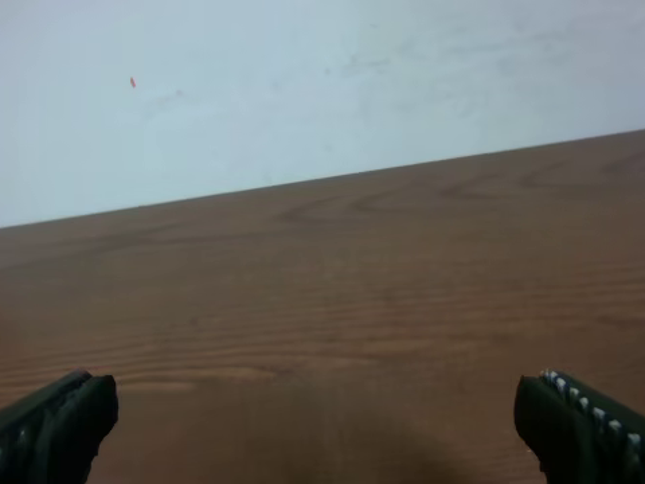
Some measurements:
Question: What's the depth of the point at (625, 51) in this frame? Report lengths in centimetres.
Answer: 53.9

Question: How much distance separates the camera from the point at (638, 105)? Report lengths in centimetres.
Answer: 57.4

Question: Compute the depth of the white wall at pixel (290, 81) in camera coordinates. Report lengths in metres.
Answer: 0.530

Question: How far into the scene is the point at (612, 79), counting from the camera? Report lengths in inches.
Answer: 21.8

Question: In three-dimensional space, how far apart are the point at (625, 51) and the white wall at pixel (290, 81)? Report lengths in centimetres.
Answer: 41.6

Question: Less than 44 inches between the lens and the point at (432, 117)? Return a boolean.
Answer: True

